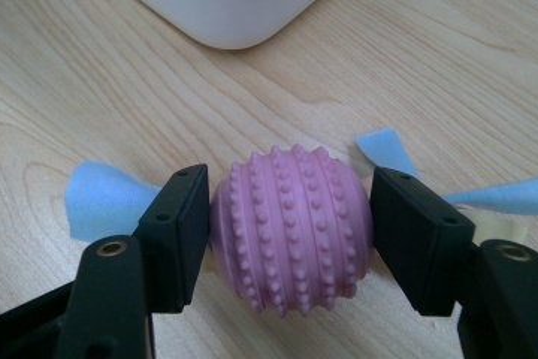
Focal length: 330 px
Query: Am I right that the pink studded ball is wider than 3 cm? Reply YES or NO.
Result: YES
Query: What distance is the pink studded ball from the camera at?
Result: The distance from the camera to the pink studded ball comes out to 8.4 cm.
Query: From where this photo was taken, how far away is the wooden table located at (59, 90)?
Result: The photo places the wooden table at a depth of 16.2 cm.
